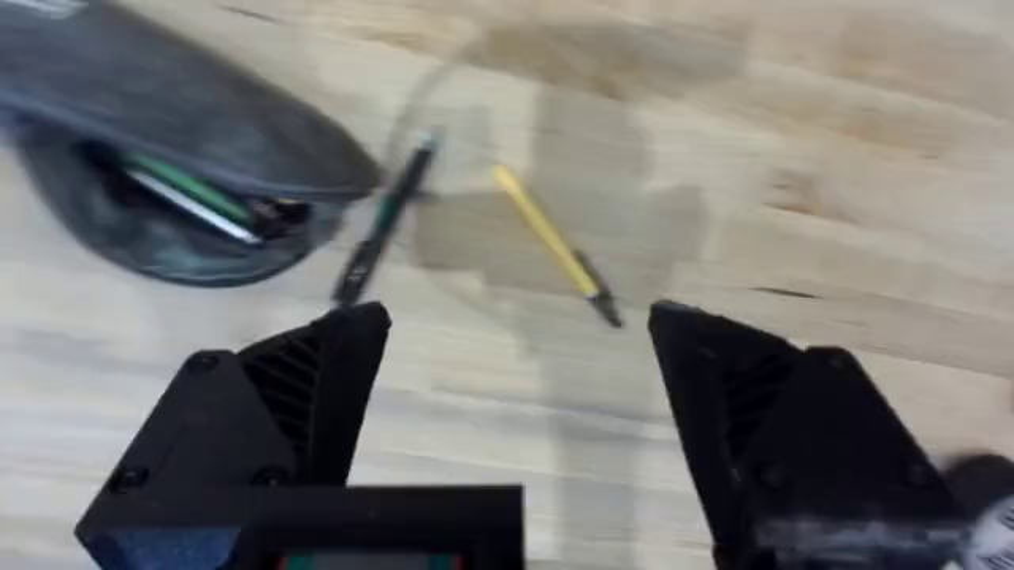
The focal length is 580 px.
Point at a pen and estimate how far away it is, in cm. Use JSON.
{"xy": [575, 263], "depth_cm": 39.5}
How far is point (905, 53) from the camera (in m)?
0.376
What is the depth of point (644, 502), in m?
0.469
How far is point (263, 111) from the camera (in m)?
0.321
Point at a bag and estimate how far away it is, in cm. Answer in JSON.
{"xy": [111, 86], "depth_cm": 28.7}
